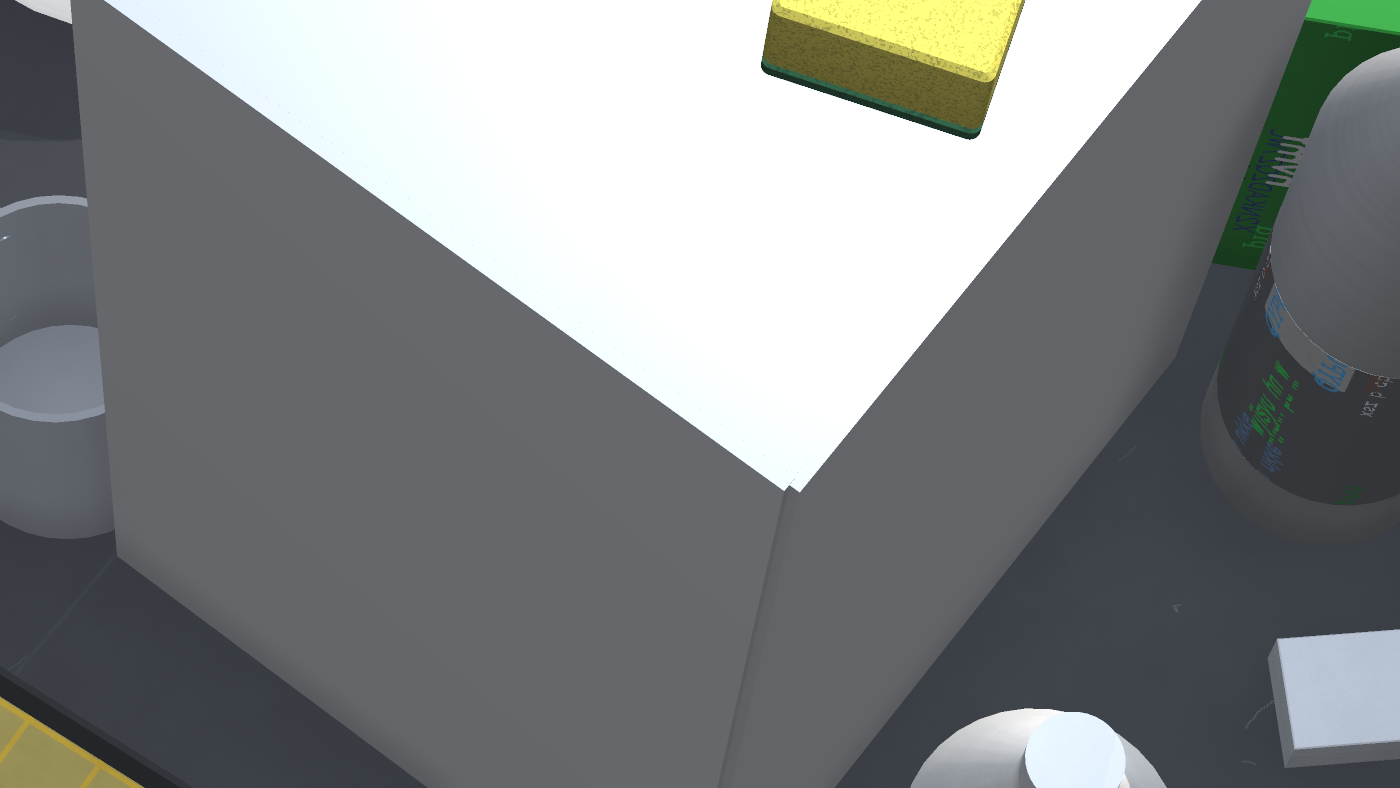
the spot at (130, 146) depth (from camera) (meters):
1.58
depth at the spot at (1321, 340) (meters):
1.81
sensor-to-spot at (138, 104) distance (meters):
1.55
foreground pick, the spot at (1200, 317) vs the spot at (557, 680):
spot at (557, 680)
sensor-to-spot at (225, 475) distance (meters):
1.76
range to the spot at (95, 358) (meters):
1.94
